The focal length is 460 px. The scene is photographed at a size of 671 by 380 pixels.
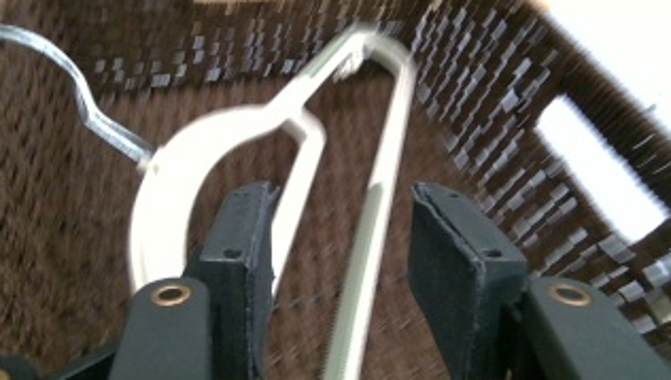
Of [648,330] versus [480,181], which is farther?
[480,181]

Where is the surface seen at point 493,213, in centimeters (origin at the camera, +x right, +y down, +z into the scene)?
(9.9, 1.5, 29.9)

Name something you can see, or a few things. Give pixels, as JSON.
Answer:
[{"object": "cream hanger", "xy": [196, 166]}]

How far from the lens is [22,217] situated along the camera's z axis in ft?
0.587

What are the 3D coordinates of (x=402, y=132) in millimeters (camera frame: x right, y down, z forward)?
(47, -41, 334)

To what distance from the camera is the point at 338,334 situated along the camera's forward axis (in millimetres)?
243

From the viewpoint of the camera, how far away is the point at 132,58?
0.981 feet

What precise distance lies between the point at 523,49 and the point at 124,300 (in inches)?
9.89

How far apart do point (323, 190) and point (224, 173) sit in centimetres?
6.5

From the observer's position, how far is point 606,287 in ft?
0.753

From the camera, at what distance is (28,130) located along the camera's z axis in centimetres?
19.5

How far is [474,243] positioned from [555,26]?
0.200m

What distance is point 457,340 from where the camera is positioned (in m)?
0.081

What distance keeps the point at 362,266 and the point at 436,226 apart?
0.183 metres

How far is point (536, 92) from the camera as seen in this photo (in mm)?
254

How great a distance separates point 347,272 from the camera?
0.872ft

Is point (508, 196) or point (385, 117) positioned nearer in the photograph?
point (508, 196)

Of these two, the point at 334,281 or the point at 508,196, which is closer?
the point at 334,281
